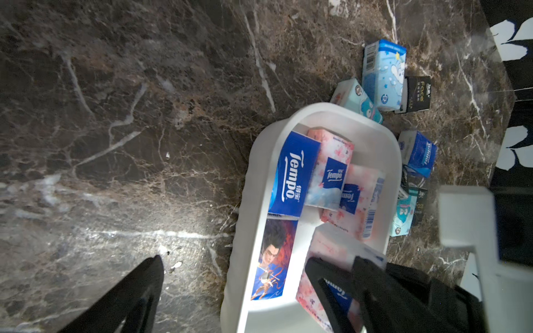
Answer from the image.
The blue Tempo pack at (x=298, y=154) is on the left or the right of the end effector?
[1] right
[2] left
[1] right
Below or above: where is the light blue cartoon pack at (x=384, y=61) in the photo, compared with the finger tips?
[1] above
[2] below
[1] above
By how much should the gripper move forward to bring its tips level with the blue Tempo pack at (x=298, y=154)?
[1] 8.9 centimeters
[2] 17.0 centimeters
[1] 8.9 centimeters
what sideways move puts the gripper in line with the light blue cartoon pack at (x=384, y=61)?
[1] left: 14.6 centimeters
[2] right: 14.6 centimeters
[2] right: 14.6 centimeters
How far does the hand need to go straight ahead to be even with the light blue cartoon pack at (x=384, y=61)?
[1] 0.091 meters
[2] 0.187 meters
[2] 0.187 meters
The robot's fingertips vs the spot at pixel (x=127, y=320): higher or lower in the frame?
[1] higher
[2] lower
[1] higher
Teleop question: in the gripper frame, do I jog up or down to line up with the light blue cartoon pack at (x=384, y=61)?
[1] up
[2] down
[1] up
